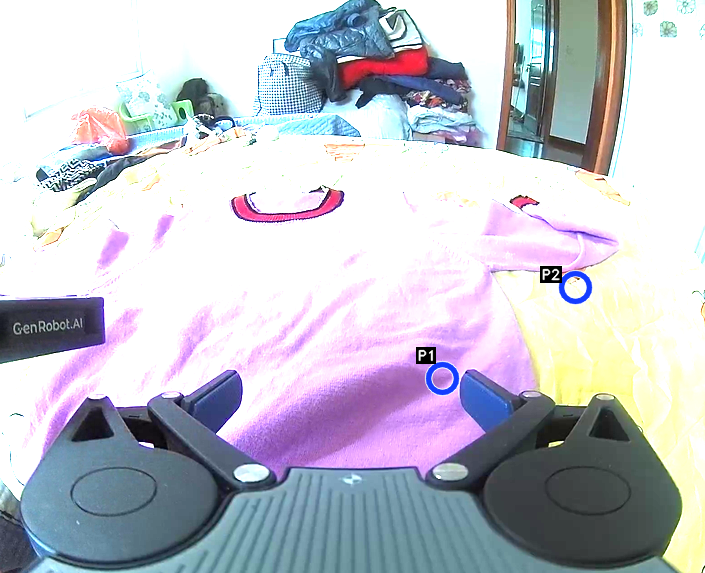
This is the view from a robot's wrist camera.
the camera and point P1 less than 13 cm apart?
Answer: No
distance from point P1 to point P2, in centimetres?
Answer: 20.8 cm
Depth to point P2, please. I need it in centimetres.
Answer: 31.8 cm
